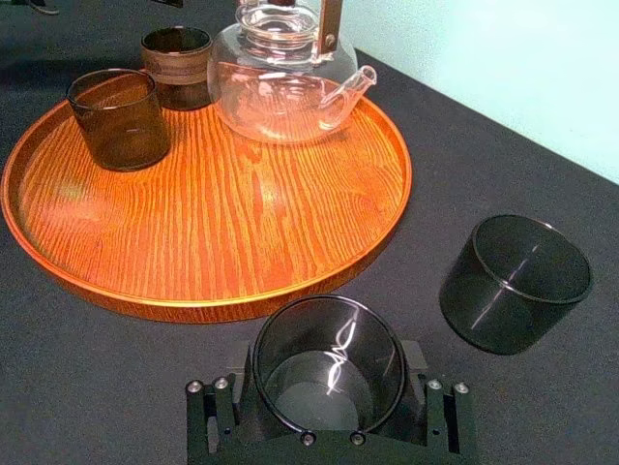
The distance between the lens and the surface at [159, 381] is 20.5 cm.
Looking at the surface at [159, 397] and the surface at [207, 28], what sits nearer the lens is the surface at [159, 397].
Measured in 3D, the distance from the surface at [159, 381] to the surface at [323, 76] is 25.5 cm.
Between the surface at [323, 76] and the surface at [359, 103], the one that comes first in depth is the surface at [323, 76].
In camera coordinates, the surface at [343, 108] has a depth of 32.1 cm.
